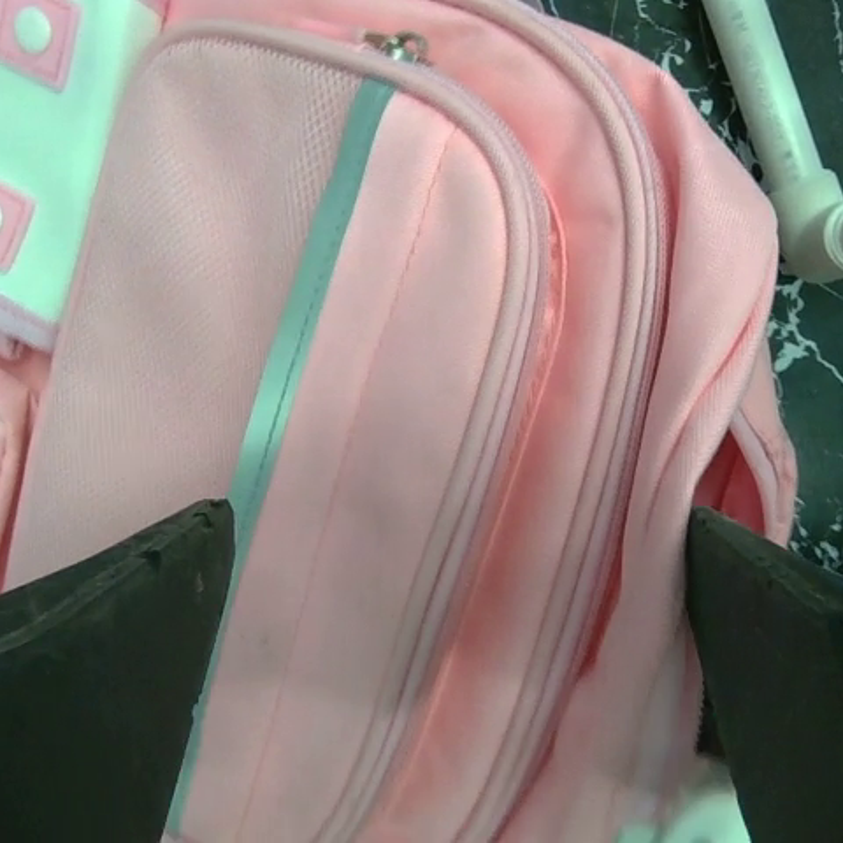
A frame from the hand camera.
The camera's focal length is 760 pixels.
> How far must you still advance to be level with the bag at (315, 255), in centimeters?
Roughly 4.8 centimeters ahead of the tips.
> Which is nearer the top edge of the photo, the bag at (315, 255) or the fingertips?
The bag at (315, 255) is nearer the top of the photo than the fingertips.
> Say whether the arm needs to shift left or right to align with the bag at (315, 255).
Left!
